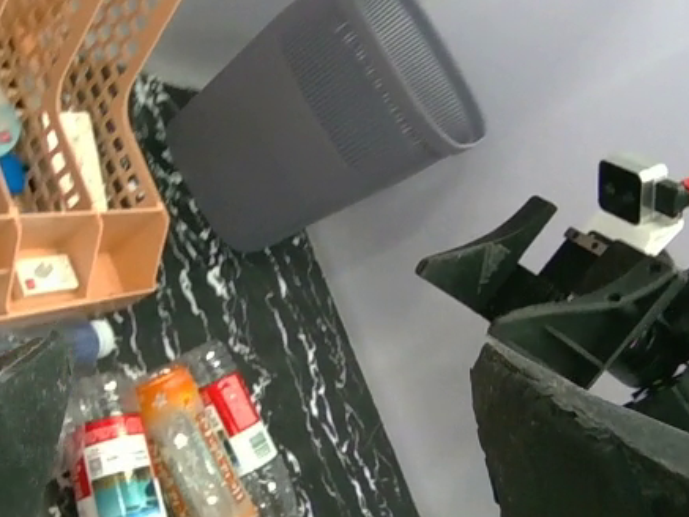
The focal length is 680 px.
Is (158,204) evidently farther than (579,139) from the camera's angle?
No

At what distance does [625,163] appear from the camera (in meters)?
0.50

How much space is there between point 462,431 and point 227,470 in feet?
1.42

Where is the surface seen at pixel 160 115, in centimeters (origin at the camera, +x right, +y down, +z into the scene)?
(-23.2, -17.9, 83.6)

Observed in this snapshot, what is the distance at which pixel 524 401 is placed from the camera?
11.8 centimetres

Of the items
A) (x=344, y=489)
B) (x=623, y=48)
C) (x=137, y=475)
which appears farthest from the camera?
(x=623, y=48)

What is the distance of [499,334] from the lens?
1.407 ft

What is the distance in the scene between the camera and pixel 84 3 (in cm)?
54.8

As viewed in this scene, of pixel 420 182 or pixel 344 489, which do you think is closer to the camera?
pixel 344 489

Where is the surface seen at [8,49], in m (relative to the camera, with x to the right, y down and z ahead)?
(-0.310, -0.194, 0.599)

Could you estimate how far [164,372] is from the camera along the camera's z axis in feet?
1.90

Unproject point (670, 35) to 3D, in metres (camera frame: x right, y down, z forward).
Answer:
(0.378, -0.261, 0.831)

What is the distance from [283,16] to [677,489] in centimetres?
70.7

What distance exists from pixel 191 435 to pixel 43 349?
465 millimetres

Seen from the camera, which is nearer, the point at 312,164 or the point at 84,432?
the point at 84,432

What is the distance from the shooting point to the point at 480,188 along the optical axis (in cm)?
93.2

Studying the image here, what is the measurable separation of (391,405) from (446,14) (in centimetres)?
54.8

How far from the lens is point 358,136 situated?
0.70m

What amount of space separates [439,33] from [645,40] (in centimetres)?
26.2

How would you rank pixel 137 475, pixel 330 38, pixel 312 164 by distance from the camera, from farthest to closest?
pixel 312 164, pixel 330 38, pixel 137 475

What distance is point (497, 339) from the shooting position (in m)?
0.43

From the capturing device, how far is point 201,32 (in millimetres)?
851

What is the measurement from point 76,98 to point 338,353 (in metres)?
0.47
